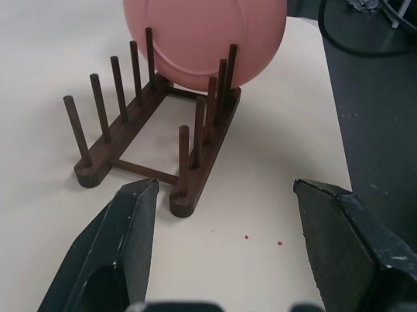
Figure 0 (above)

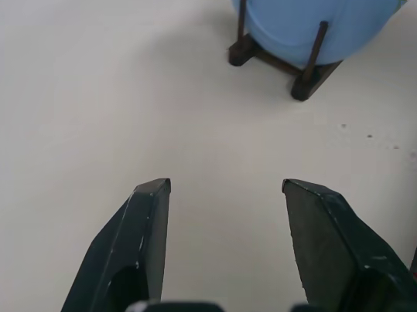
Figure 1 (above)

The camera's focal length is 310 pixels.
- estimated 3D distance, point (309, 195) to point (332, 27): 9.7 inches.
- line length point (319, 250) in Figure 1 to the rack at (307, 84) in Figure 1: 11.1 inches.
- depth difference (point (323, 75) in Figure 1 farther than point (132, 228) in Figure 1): 10.4 inches.
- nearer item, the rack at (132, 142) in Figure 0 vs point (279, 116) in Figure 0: The rack at (132, 142) in Figure 0.
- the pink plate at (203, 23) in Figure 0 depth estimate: 11.6 inches.
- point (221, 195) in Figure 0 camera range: 11.0 inches.
